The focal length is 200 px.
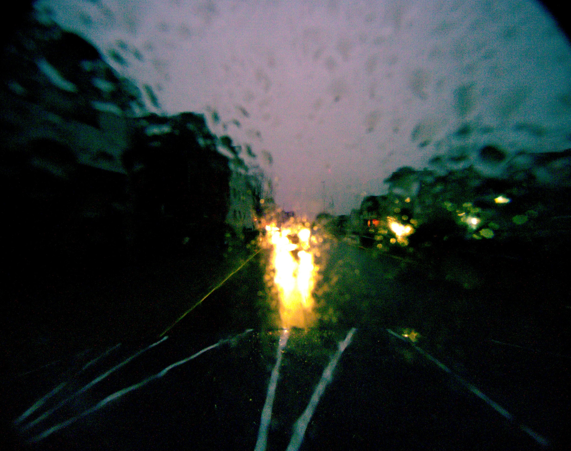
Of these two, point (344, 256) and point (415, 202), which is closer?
point (344, 256)

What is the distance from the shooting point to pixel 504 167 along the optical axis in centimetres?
2010

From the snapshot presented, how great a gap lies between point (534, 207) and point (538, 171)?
10.2ft

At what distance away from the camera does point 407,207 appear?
39.0m

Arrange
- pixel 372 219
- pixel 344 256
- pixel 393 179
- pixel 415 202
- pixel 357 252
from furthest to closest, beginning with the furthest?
1. pixel 372 219
2. pixel 393 179
3. pixel 415 202
4. pixel 357 252
5. pixel 344 256

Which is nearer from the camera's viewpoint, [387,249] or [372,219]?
[387,249]

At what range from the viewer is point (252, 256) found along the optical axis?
1169cm

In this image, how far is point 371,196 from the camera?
78.5m

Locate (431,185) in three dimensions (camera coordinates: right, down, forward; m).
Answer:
(23.41, -6.85, 32.43)

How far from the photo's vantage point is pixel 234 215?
24375mm

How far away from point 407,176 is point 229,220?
127 ft

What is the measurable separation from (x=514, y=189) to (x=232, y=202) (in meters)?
26.8

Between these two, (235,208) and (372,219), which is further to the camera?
(372,219)

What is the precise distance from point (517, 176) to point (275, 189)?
22.1 metres

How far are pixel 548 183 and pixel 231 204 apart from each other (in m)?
29.0

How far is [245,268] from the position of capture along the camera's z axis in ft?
26.9

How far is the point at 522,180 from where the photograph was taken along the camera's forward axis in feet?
57.5

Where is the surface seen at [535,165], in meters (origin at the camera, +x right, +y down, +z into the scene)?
(22.13, -5.49, 17.86)

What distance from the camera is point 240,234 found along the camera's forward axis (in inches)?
1042

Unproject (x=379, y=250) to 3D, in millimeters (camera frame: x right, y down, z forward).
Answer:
(5261, 1282, 11375)

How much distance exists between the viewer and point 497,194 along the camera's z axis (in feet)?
61.3

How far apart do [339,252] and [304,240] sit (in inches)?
155

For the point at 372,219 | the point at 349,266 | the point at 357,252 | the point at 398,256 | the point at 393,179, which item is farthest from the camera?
the point at 372,219
